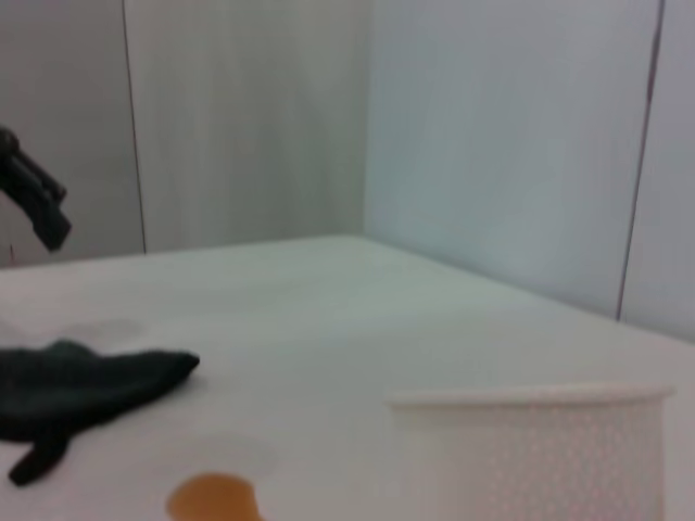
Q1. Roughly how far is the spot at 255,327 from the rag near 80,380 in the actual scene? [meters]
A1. approximately 0.154 m

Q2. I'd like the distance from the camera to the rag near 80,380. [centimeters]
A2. approximately 39.0 cm

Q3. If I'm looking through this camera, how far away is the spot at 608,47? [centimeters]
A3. approximately 52.0 cm

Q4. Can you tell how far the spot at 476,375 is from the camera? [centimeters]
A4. approximately 43.8 cm

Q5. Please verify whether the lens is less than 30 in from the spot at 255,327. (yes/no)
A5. yes

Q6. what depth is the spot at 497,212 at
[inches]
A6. approximately 24.9 in

